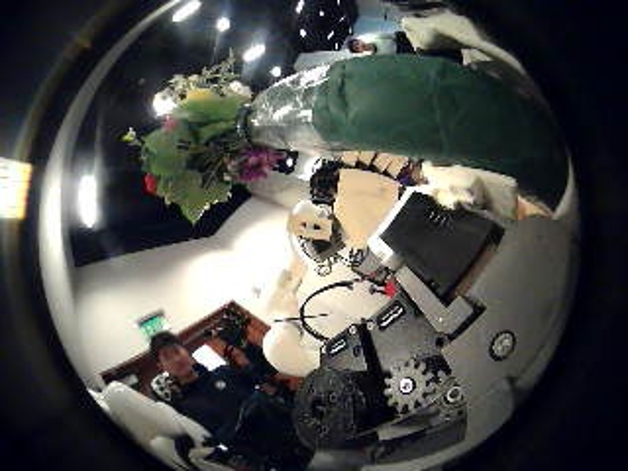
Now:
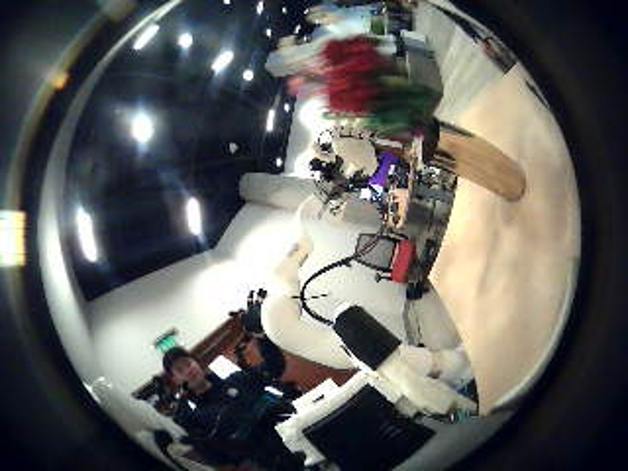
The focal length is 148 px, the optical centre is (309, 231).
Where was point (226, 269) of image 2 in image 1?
[222, 259]
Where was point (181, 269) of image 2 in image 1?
[176, 252]
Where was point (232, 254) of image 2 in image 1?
[230, 244]
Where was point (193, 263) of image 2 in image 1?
[189, 248]
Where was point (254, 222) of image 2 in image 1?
[256, 217]
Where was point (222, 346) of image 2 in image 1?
[208, 336]
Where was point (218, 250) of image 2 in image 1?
[217, 238]
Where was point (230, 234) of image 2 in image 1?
[231, 225]
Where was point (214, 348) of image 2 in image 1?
[200, 337]
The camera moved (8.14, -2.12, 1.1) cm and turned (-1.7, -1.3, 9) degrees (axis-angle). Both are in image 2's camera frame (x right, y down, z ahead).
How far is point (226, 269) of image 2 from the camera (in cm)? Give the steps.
Match in image 1: (222, 259)
Lens distortion: too large to triangulate
Depth by eye ≈ 218.9 cm
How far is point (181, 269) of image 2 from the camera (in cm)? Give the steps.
Match in image 1: (176, 252)
Lens distortion: too large to triangulate
Depth by eye ≈ 191.2 cm
